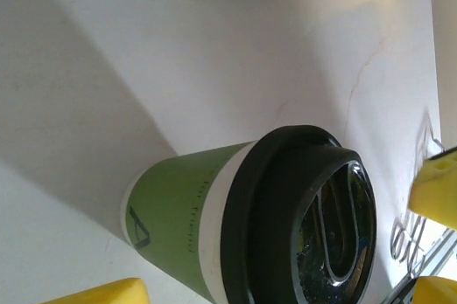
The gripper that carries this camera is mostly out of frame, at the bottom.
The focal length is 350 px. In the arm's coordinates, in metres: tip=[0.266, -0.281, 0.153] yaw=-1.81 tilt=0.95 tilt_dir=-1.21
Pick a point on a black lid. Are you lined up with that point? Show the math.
Black lid: at (298, 228)
Where the gripper would land if lowered straight down: (219, 277)
Gap right in the picture ~ 0.015 m
Gap up in the picture ~ 0.016 m
Picture right, in the arm's axes = (cos(yaw), sin(yaw)) = (cos(-1.81), sin(-1.81)) = (-0.237, -0.972)
Picture up, in the arm's axes = (-sin(yaw), cos(yaw)) = (0.972, -0.237)
Move = gap right * picture right + gap up * picture up = 0.015 * (-0.237, -0.972) + 0.016 * (0.972, -0.237) = (0.012, -0.018) m
Goal = tip + move = (0.266, -0.281) + (0.012, -0.018) = (0.278, -0.299) m
Length of the move = sqrt(0.012**2 + (-0.018)**2) = 0.022 m
Lined up (within 0.02 m)? 0.022 >= 0.02, so no
